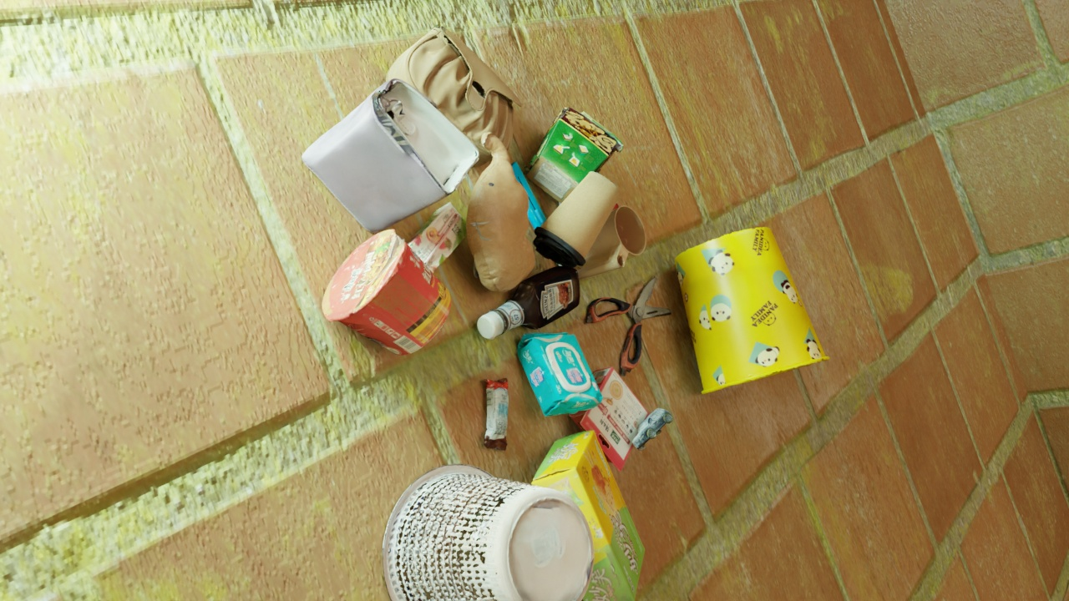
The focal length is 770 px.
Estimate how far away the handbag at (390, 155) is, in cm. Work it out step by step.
Edges: (342, 205), (442, 113)
Physical size across the line of sight ≈ 17.0 cm
Size in pixels = √((442 - 342)² + (205 - 113)²) = 136 px
Distance = focal length · physical size / size in pixels = 770 · 17.0 / 136 = 96.2 cm
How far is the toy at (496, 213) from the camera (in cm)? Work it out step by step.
Edges: (484, 132), (506, 292)
Physical size across the line of sight ≈ 23.2 cm
Size in pixels = √((506 - 484)² + (292 - 132)²) = 162 px
Distance = focal length · physical size / size in pixels = 770 · 23.2 / 162 = 110.3 cm
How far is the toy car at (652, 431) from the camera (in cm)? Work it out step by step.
Edges: (632, 444), (668, 410)
Physical size across the line of sight ≈ 7.8 cm
Size in pixels = √((668 - 632)² + (444 - 410)²) = 50 px
Distance = focal length · physical size / size in pixels = 770 · 7.8 / 50 = 120.1 cm
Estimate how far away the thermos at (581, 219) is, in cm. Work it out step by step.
Edges: (599, 173), (552, 260)
Physical size across the line of sight ≈ 15.2 cm
Size in pixels = √((599 - 552)² + (260 - 173)²) = 99 px
Distance = focal length · physical size / size in pixels = 770 · 15.2 / 99 = 118.2 cm
